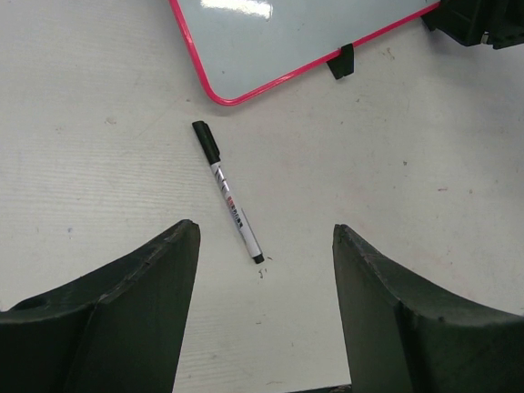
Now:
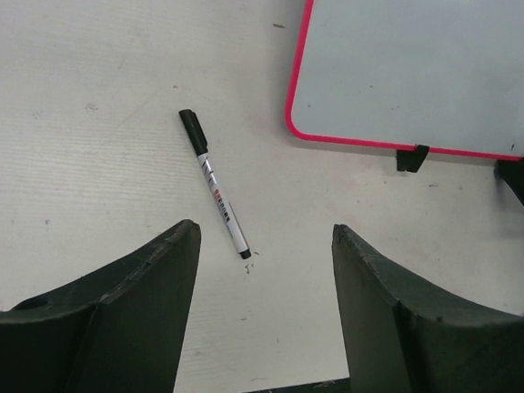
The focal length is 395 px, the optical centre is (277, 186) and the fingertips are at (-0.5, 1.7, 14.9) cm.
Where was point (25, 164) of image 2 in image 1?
[49, 175]
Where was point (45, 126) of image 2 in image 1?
[67, 140]
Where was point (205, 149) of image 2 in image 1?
[217, 158]
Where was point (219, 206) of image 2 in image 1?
[232, 213]
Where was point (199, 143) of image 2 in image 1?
[212, 152]
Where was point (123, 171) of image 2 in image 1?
[140, 181]
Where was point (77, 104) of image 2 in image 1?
[97, 118]
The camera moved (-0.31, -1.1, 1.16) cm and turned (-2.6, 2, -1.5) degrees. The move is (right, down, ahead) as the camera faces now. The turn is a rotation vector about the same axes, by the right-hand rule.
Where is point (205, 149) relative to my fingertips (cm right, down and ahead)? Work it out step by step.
Match in image 1: (217, 158)
Lens distortion: small
With the camera's turn undone = (217, 158) rotated by (2.6, -2, 1.5) degrees = (204, 138)
Shift in y = 138 - 149 = -11 px
Pixels from centre = 138 - 186 = -48 px
Depth = (focal length * move down - pixels from centre * move ahead) / shift = (395 * (-1.1) - (-48) * 1.16) / (-11) = (-434.5 - (-55.68)) / (-11) = -378.82 / (-11) = 34.4 cm
Right of the camera = (x - centre x) * depth / focal length = (205 - 277) * 34.4 / 395 = -6.3 cm
Down from the camera = (y - centre y) * depth / focal length = (149 - 186) * 34.4 / 395 = -3.2 cm
From the fingertips = (right, down, depth) - fingertips = (-6.3, -3.2, 34.4) - (-0.5, 1.7, 14.9) = (-5.8, -4.9, 19.5) cm
Is that point where the fingertips would close? no
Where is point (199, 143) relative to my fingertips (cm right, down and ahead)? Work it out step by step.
Match in image 1: (212, 152)
Lens distortion: small
With the camera's turn undone = (212, 152) rotated by (2.6, -2, 1.5) degrees = (199, 132)
Shift in y = 132 - 143 = -11 px
Pixels from centre = 132 - 186 = -54 px
Depth = (focal length * move down - pixels from centre * move ahead) / shift = (395 * (-1.1) - (-54) * 1.16) / (-11) = (-434.5 - (-62.64)) / (-11) = -371.86 / (-11) = 33.8 cm
Right of the camera = (x - centre x) * depth / focal length = (199 - 277) * 33.8 / 395 = -6.7 cm
Down from the camera = (y - centre y) * depth / focal length = (143 - 186) * 33.8 / 395 = -3.7 cm
From the fingertips = (right, down, depth) - fingertips = (-6.7, -3.7, 33.8) - (-0.5, 1.7, 14.9) = (-6.2, -5.4, 18.9) cm
Is that point where the fingertips would close? no
